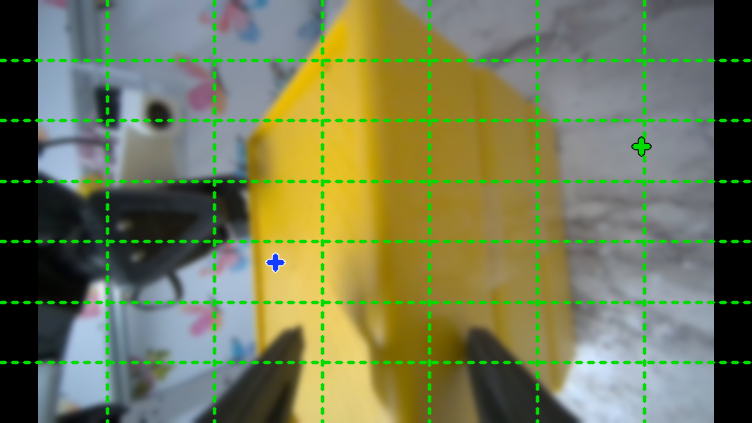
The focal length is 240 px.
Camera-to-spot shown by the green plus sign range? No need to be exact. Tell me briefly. 185 mm.
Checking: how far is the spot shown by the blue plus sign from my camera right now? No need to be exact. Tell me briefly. About 164 mm from the camera.
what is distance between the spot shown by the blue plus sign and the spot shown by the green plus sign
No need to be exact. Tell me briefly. They're about 291 mm apart.
